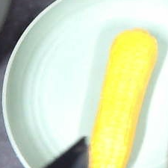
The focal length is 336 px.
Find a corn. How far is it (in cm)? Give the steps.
Location: (124, 107)
Edge pixels: (99, 104), (140, 116)
Apparent size = √((140 - 99)² + (116 - 104)²) = 43 px
Real size ≈ 3.6 cm
Depth = focal length × real size / apparent size = 336 × 3.6 / 43 = 28.1 cm
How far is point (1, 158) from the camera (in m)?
0.300
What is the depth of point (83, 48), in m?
0.314
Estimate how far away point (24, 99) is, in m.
0.297
